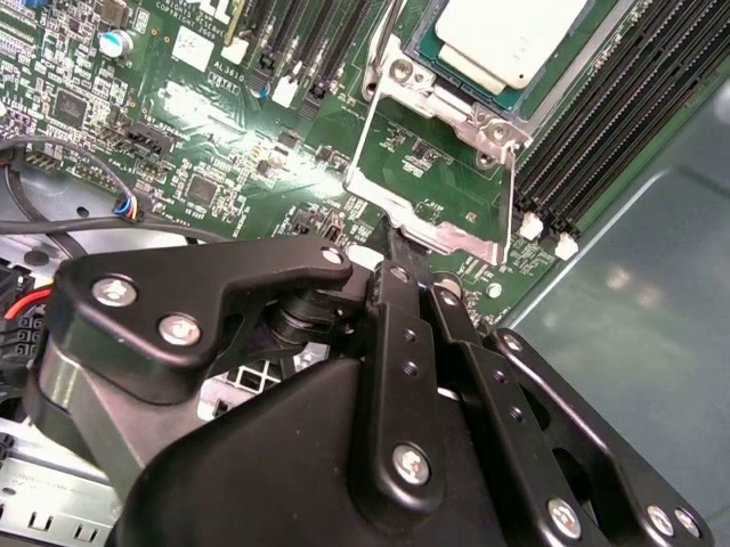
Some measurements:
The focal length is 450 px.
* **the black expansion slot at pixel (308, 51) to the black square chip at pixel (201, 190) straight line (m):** 0.076
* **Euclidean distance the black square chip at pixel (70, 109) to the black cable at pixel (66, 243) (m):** 0.056
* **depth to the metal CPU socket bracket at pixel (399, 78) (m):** 0.169
